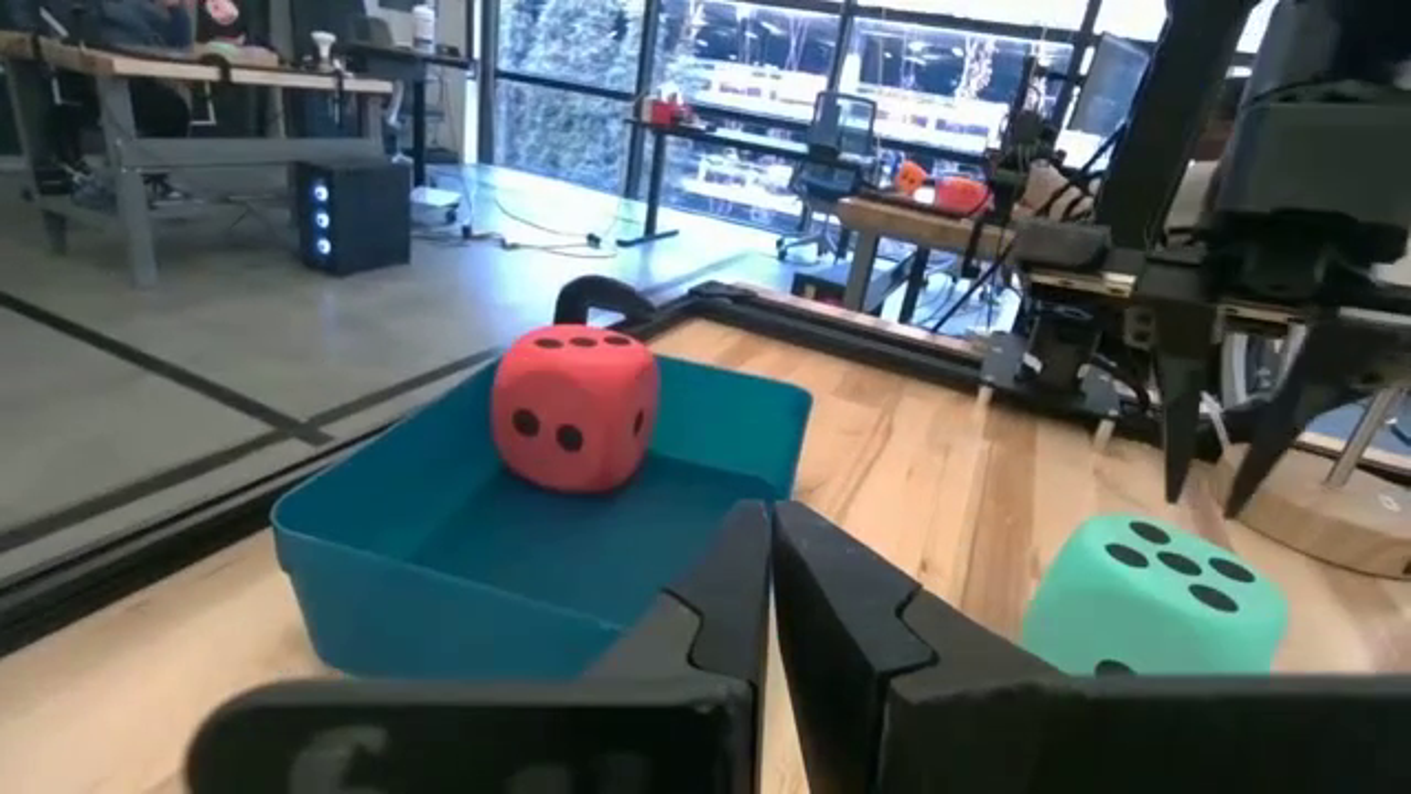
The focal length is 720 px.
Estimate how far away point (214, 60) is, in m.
2.76
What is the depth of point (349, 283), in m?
3.27
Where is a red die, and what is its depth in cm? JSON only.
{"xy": [576, 378], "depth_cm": 39.0}
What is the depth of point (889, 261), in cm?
270.1
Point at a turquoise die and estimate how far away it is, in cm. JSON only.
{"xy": [1154, 605], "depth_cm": 27.7}
